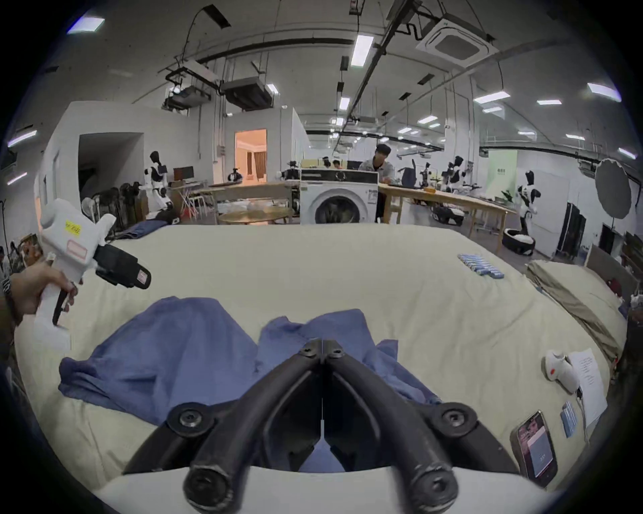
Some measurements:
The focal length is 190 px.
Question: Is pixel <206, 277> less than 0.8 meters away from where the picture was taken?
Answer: yes

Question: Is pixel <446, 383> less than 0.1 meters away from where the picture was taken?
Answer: no

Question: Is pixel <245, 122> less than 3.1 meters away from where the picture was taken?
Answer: no

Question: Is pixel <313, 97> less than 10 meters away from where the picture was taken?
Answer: yes

